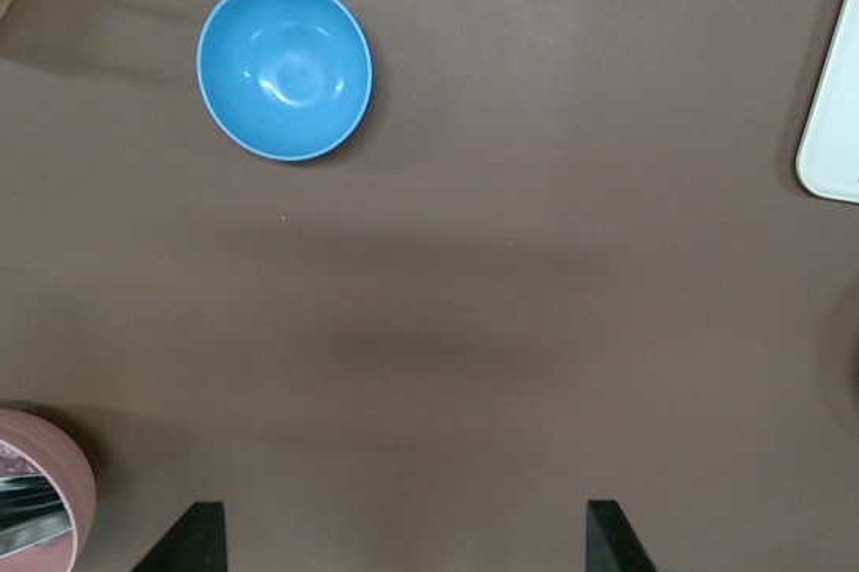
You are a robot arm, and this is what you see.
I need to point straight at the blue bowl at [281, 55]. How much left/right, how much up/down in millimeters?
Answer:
It needs 125 mm left and 217 mm up.
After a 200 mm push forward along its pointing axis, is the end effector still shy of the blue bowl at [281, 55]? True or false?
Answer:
true
